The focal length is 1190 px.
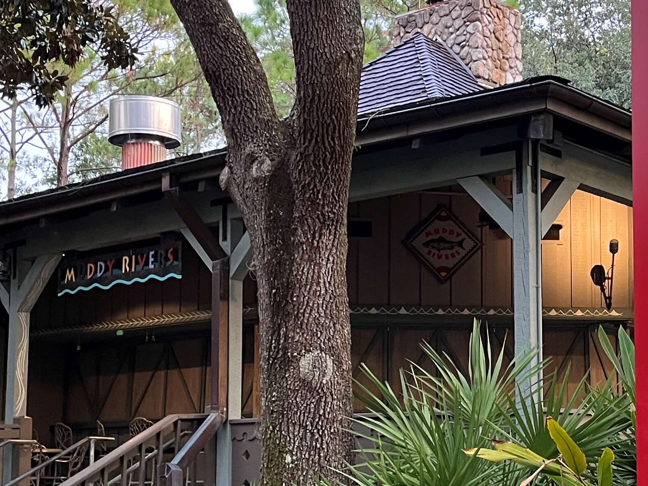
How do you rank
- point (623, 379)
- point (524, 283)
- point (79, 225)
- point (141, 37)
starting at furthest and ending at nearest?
point (141, 37), point (79, 225), point (524, 283), point (623, 379)

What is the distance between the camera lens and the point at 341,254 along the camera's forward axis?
6.11 m

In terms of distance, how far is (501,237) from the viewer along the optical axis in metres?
12.6

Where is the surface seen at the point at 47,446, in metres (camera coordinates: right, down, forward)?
(-3.58, 2.66, 15.90)

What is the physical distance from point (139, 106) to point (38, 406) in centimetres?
463

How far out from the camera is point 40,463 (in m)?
14.7

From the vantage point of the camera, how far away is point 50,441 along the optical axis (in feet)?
52.6

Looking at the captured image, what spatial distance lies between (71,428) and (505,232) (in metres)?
7.81

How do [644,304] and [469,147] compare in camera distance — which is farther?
[469,147]

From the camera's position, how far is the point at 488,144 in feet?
31.9

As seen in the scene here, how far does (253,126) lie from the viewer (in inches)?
248

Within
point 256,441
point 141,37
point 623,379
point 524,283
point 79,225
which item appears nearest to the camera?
point 623,379

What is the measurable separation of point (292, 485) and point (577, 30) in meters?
29.7

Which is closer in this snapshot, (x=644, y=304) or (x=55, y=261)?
(x=644, y=304)

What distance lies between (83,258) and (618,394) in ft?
29.6

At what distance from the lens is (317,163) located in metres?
6.09

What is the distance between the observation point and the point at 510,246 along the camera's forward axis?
1262cm

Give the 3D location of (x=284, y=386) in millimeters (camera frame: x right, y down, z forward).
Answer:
(-192, 713, 5932)

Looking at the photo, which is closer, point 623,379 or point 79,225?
point 623,379

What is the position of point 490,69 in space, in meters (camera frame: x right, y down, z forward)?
(2.10, -2.19, 14.86)

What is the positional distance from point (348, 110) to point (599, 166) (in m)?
4.64

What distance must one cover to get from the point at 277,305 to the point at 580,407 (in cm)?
161

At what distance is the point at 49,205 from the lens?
508 inches
